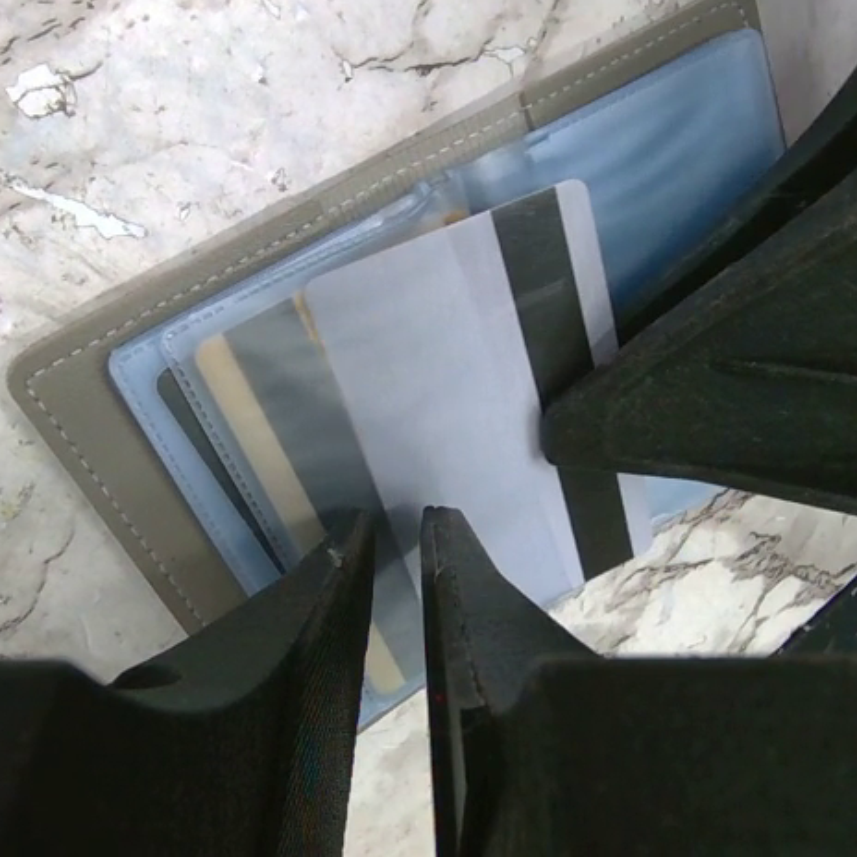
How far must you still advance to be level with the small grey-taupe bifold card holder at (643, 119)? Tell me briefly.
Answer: That'd be 0.065 m.
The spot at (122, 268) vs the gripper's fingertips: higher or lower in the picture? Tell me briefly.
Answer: The spot at (122, 268) is higher in the picture.
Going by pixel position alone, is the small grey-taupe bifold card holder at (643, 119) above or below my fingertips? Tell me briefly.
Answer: In the frame, the small grey-taupe bifold card holder at (643, 119) is above the fingertips.
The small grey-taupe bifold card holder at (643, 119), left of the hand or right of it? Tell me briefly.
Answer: The answer is right.
